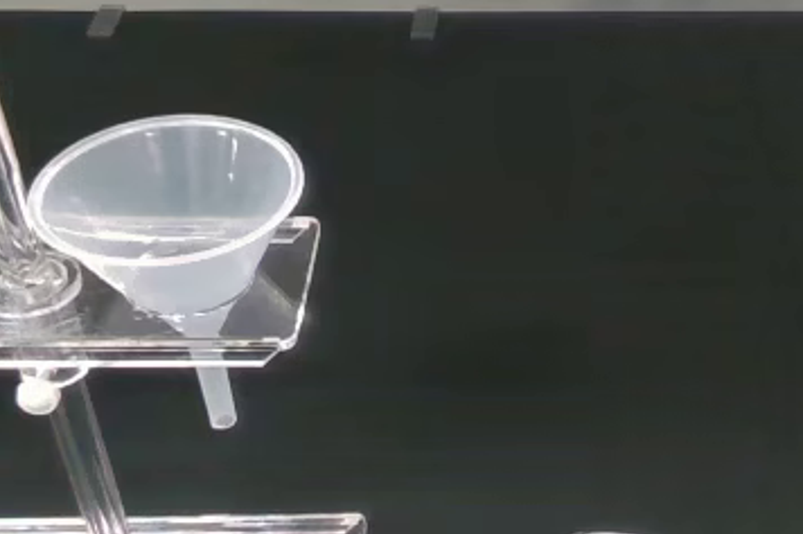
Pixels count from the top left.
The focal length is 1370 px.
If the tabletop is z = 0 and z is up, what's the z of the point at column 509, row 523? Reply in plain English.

Its height is 0.0 inches.

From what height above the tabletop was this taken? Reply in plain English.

The camera is at 19.4 inches.

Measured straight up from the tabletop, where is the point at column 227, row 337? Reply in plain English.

It's 7.2 inches up.

